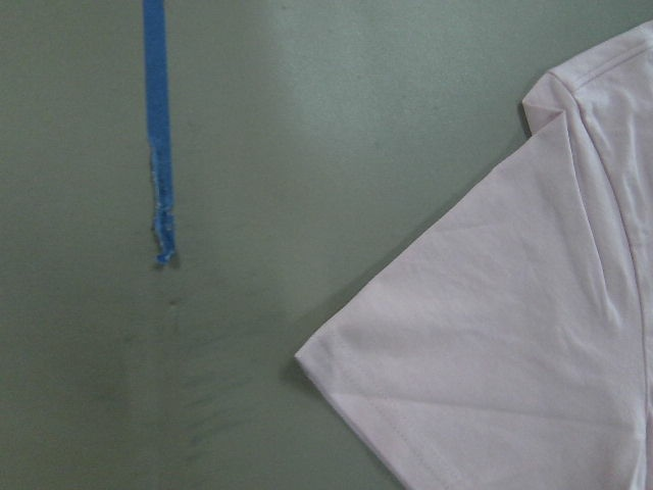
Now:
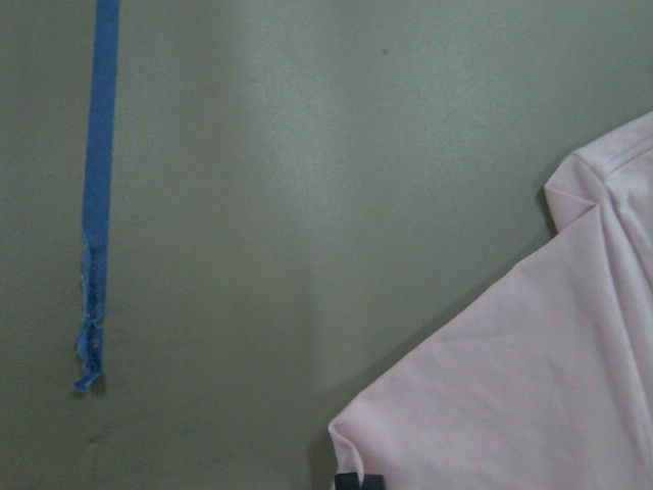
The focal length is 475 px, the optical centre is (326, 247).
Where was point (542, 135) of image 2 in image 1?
[523, 57]
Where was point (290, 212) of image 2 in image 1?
[319, 121]
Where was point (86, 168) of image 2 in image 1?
[146, 83]
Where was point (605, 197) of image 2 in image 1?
[574, 107]
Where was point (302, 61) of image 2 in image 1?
out of view
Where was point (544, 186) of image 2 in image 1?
[522, 100]
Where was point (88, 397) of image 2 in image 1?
[166, 269]
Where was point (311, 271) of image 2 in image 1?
[338, 169]
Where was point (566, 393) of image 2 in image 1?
[540, 263]
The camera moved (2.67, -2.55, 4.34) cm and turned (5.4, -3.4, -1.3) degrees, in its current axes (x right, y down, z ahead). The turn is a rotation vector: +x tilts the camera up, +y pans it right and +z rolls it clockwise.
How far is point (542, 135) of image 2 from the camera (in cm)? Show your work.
Same point in image 1: (523, 57)
Lens distortion: small
Without the rotation = (523, 57) rotated by (-5.4, 3.4, 1.3) degrees = (554, 108)
Disparity in y = 108 - 135 = -27 px
Pixels from centre = 108 - 247 = -139 px
Depth = (focal length * move down - pixels from centre * move ahead) / disparity = (475 * (-2.55) - (-139) * 4.34) / (-27) = (-1211.25 - (-603.26)) / (-27) = -607.99 / (-27) = 22.5 cm
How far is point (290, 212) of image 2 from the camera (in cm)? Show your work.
Same point in image 1: (319, 121)
Lens distortion: small
Without the rotation = (319, 121) rotated by (-5.4, 3.4, 1.3) degrees = (349, 168)
Disparity in x = 349 - 290 = 59 px
Pixels from centre = 349 - 326 = 23 px
Depth = (focal length * move right - pixels from centre * move ahead) / disparity = (475 * 2.67 - 23 * 4.34) / 59 = (1268.25 - 99.82) / 59 = 1168.43 / 59 = 19.8 cm
